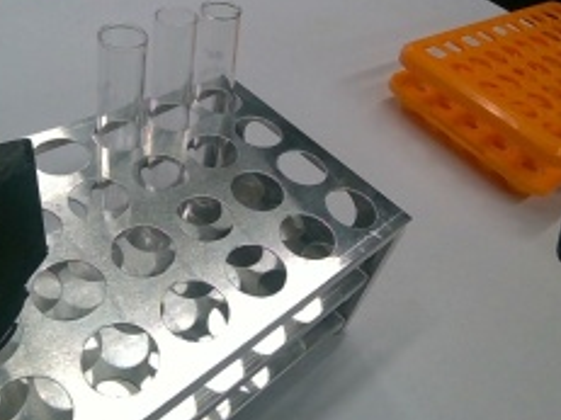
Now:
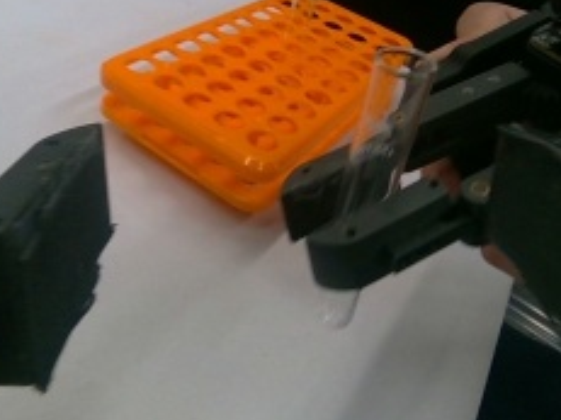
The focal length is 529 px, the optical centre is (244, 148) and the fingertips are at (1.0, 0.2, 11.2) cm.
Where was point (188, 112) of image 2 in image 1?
[485, 96]
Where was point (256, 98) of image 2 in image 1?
[542, 94]
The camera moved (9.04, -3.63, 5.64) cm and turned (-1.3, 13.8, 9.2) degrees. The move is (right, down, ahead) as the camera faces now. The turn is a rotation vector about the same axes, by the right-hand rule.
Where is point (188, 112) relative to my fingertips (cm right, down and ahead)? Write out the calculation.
In image 1: (485, 96)
Lens distortion: small
Corrected for the turn = (485, 96) rotated by (1.3, -13.8, -9.2) degrees = (334, 63)
Disparity in x = 334 - 188 = 146 px
Pixels from centre = 334 - 244 = 90 px
Depth = (focal length · move right - pixels from centre · move ahead) / disparity = (529 · 9.04 - 90 · 5.64) / 146 = (4782.16 - 507.6) / 146 = 4274.56 / 146 = 29.3 cm
Right of the camera = (x - centre x) · depth / focal length = (188 - 244) · 29.3 / 529 = -3.1 cm
Down from the camera = (y - centre y) · depth / focal length = (112 - 148) · 29.3 / 529 = -2.0 cm
Offset = (right, down, depth) - fingertips = (-3.1, -2.0, 29.3) - (1.0, 0.2, 11.2) = (-4.1, -2.2, 18.1) cm
Between the fingers? no
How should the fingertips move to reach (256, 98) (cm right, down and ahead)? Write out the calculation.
In image 1: (542, 94)
Lens distortion: small
Corrected for the turn = (542, 94) rotated by (1.3, -13.8, -9.2) degrees = (381, 54)
Disparity in x = 381 - 256 = 125 px
Pixels from centre = 381 - 244 = 137 px
Depth = (focal length · move right - pixels from centre · move ahead) / disparity = (529 · 9.04 - 137 · 5.64) / 125 = (4782.16 - 772.68) / 125 = 4009.48 / 125 = 32.1 cm
Right of the camera = (x - centre x) · depth / focal length = (256 - 244) · 32.1 / 529 = 0.7 cm
Down from the camera = (y - centre y) · depth / focal length = (98 - 148) · 32.1 / 529 = -3.0 cm
Offset = (right, down, depth) - fingertips = (0.7, -3.0, 32.1) - (1.0, 0.2, 11.2) = (-0.3, -3.2, 20.9) cm
Between the fingers? no
